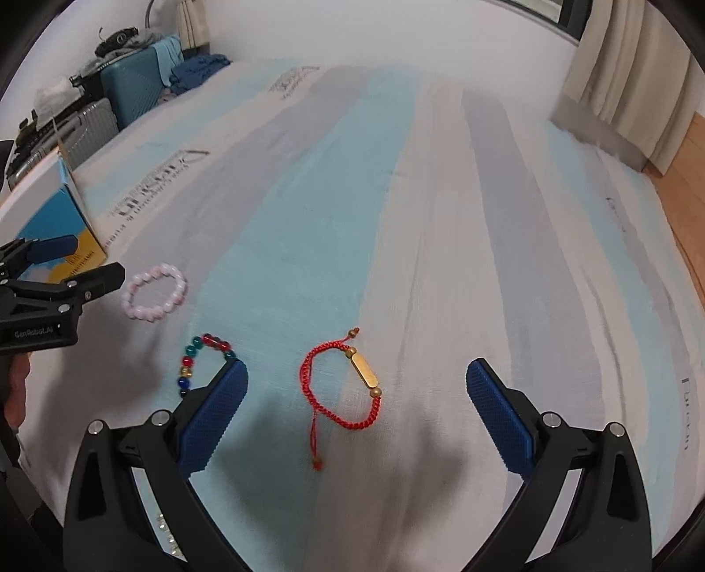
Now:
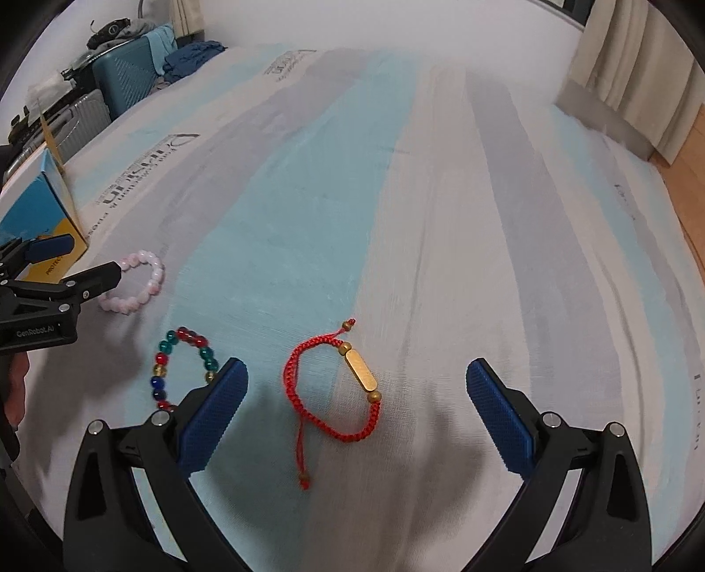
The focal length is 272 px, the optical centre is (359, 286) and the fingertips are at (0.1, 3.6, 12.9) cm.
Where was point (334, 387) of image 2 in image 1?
[342, 384]
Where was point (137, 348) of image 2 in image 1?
[163, 352]
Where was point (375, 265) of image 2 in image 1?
[376, 281]
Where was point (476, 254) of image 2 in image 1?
[467, 270]
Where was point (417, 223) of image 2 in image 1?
[414, 243]
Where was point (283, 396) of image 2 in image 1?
[299, 392]
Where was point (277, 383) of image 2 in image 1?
[294, 381]
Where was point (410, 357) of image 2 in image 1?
[406, 361]
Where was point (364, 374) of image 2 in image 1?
[367, 373]
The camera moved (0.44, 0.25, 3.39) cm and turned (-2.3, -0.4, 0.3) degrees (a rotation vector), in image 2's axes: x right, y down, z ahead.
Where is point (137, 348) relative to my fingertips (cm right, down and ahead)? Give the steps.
In image 1: (163, 352)
Lens distortion: too large to triangulate
Estimated depth: about 15.5 cm
Right of the camera: about -17.4 cm
Down from the camera: about 4.9 cm
Offset = (right, down, depth) - fingertips = (-17.4, 4.9, 15.5) - (0.1, 3.6, 12.9) = (-17.5, 1.3, 2.6) cm
Between the fingers? no
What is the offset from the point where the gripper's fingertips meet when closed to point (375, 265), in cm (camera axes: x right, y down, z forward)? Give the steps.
In image 1: (376, 281)
Lens distortion: small
Corrected for the turn = (376, 281) rotated by (2.3, 0.4, -0.3) degrees = (378, 270)
Parallax in y = 270 - 265 = 5 px, too small to triangulate
Estimated depth: about 22.0 cm
Right of the camera = (x - centre x) * depth / focal length = (375 - 359) * 22.0 / 272 = 1.3 cm
Down from the camera = (y - centre y) * depth / focal length = (265 - 286) * 22.0 / 272 = -1.7 cm
Offset = (right, down, depth) - fingertips = (1.3, -1.7, 22.0) - (0.1, 3.6, 12.9) = (1.2, -5.3, 9.1) cm
Between the fingers? no
